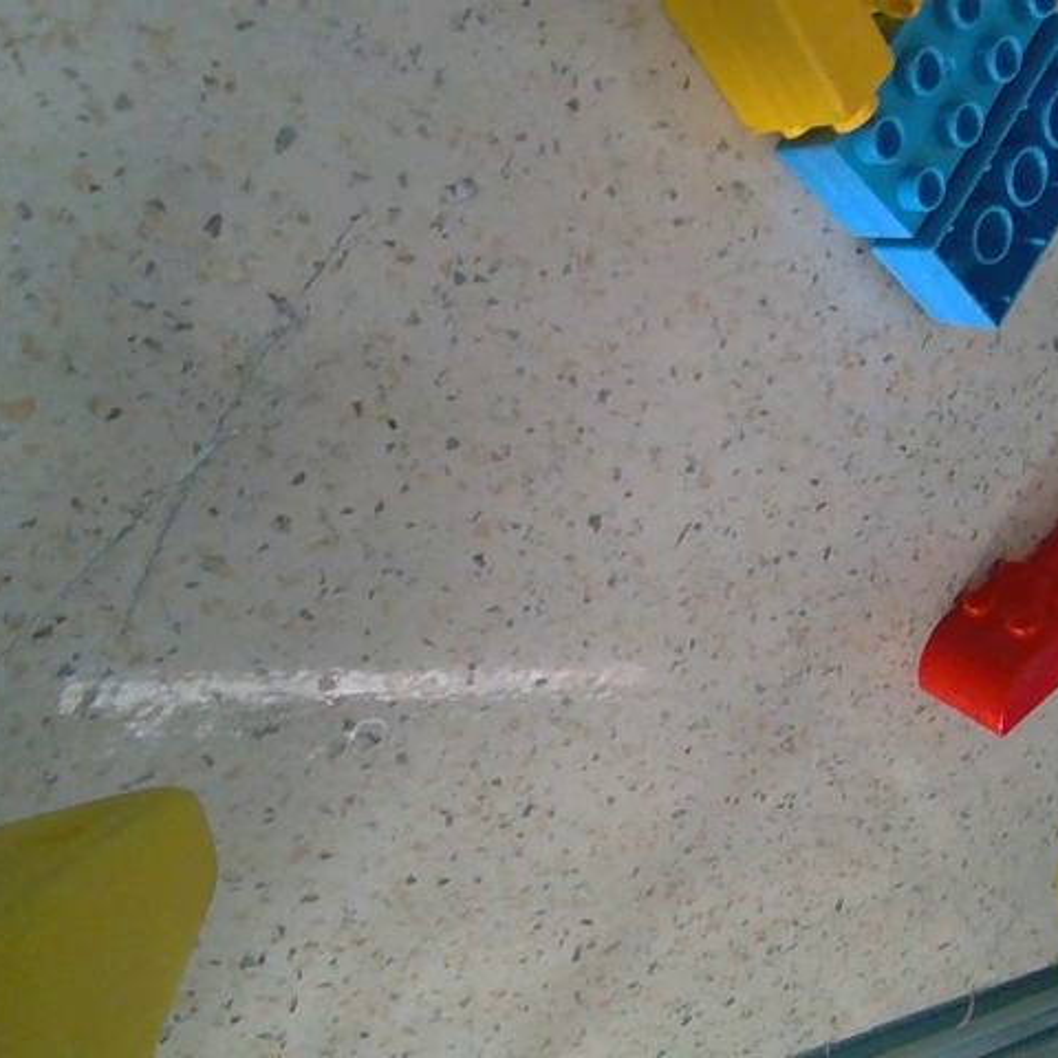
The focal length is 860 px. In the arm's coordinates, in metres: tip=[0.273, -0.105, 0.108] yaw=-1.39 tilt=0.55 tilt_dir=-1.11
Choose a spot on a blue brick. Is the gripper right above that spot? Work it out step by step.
Blue brick: pixel (1054, 120)
Going straight down, the gripper lands at: (390, 560)
Offset right in the picture: about 0.159 m
Offset up in the picture: about 0.088 m
Picture right, in the arm's axes = (cos(yaw), sin(yaw)) = (cos(-1.39), sin(-1.39)) = (0.180, -0.984)
Picture up, in the arm's axes = (-sin(yaw), cos(yaw)) = (0.984, 0.180)
Move = offset right * picture right + offset up * picture up = 0.159 * (0.180, -0.984) + 0.088 * (0.984, 0.180) = (0.115, -0.141) m
New position = tip + move = (0.273, -0.105) + (0.115, -0.141) = (0.388, -0.246) m
Distance to move = sqrt(0.115^2 + (-0.141)^2) = 0.182 m
Lined up (within 0.02 m)? 0.182 >= 0.02, so no
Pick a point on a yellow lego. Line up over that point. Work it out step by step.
Yellow lego: pixel (794, 65)
Going straight down, the gripper lands at: (390, 560)
Offset right in the picture: about 0.074 m
Offset up in the picture: about 0.091 m
Picture right, in the arm's axes = (cos(yaw), sin(yaw)) = (cos(-1.39), sin(-1.39)) = (0.180, -0.984)
Picture up, in the arm's axes = (-sin(yaw), cos(yaw)) = (0.984, 0.180)
Move = offset right * picture right + offset up * picture up = 0.074 * (0.180, -0.984) + 0.091 * (0.984, 0.180) = (0.103, -0.056) m
New position = tip + move = (0.273, -0.105) + (0.103, -0.056) = (0.376, -0.161) m
Distance to move = sqrt(0.103^2 + (-0.056)^2) = 0.117 m
Lined up already (within 0.02 m)? 0.117 >= 0.02, so no
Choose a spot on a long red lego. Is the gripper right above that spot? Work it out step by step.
Long red lego: pixel (1015, 638)
Going straight down, the gripper lands at: (390, 560)
Offset right in the picture: about 0.170 m
Offset up in the picture: about -0.048 m
Picture right, in the arm's axes = (cos(yaw), sin(yaw)) = (cos(-1.39), sin(-1.39)) = (0.180, -0.984)
Picture up, in the arm's axes = (-sin(yaw), cos(yaw)) = (0.984, 0.180)
Move = offset right * picture right + offset up * picture up = 0.170 * (0.180, -0.984) + (-0.048) * (0.984, 0.180) = (-0.017, -0.176) m
New position = tip + move = (0.273, -0.105) + (-0.017, -0.176) = (0.256, -0.281) m
Distance to move = sqrt((-0.017)^2 + (-0.176)^2) = 0.177 m
Lined up (within 0.02 m)? 0.177 >= 0.02, so no
